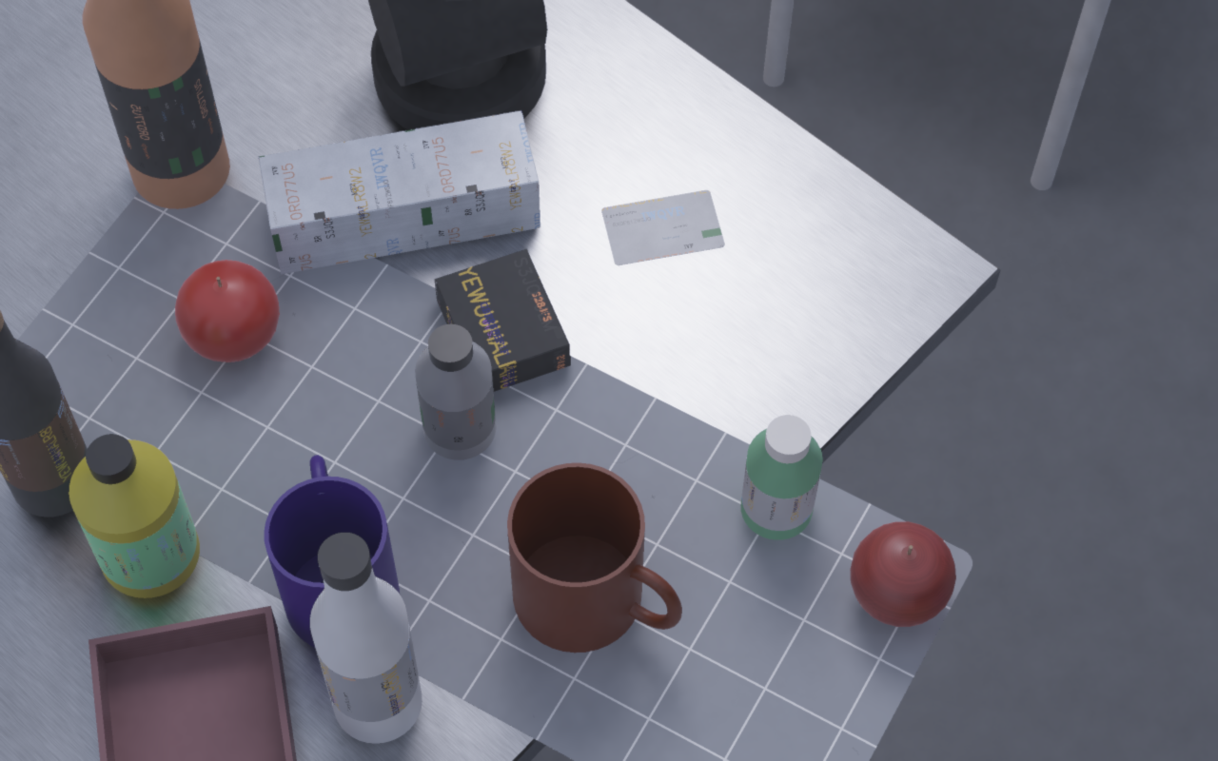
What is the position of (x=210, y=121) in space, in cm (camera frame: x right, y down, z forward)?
(-29.5, -19.2, 160.6)

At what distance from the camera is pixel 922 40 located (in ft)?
9.62

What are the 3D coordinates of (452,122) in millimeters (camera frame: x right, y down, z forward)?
(-120, -198, 1665)

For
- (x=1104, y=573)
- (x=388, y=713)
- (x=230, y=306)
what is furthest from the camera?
(x=1104, y=573)

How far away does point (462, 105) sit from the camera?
5.473 feet

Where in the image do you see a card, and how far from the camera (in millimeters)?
(662, 227), 1654 millimeters

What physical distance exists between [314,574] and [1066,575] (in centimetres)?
127.6

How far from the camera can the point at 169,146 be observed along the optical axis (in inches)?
62.63

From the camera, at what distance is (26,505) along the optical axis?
1.52m

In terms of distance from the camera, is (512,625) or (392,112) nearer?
(512,625)

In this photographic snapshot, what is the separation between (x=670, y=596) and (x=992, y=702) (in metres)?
1.15

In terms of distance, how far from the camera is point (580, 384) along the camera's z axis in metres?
1.59

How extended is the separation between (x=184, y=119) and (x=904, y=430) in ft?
4.19

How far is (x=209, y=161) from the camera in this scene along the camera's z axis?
1632mm

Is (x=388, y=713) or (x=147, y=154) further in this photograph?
(x=147, y=154)

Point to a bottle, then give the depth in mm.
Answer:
(363, 645), 1318 mm

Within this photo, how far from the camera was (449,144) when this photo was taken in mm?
1615

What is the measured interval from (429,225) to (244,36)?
0.851 ft

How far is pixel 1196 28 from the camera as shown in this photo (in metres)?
2.94
